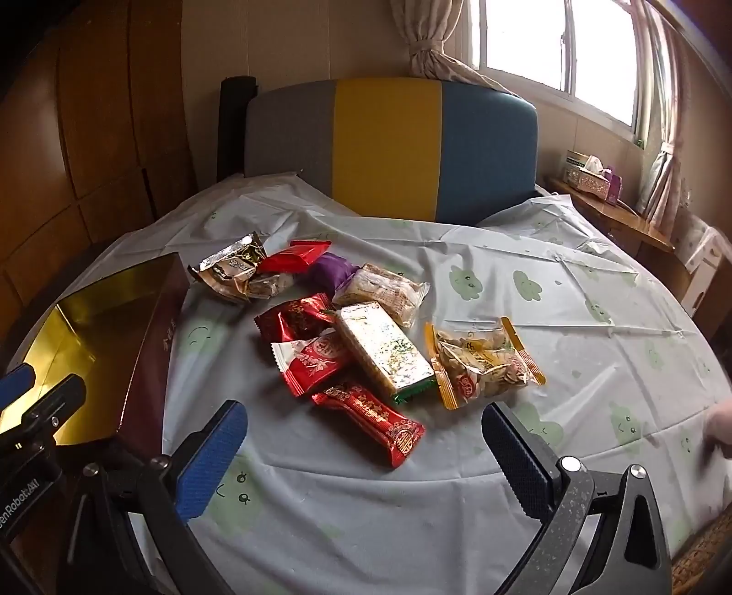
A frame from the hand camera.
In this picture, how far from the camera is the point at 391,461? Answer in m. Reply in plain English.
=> The point at 391,461 sits 0.165 m from the camera.
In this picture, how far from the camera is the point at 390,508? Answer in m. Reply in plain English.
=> The point at 390,508 sits 0.146 m from the camera.
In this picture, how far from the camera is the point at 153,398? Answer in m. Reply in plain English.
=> The point at 153,398 sits 0.176 m from the camera.
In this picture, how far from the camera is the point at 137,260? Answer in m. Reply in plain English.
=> The point at 137,260 sits 0.404 m from the camera.
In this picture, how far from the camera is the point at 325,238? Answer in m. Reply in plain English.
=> The point at 325,238 sits 0.397 m from the camera.
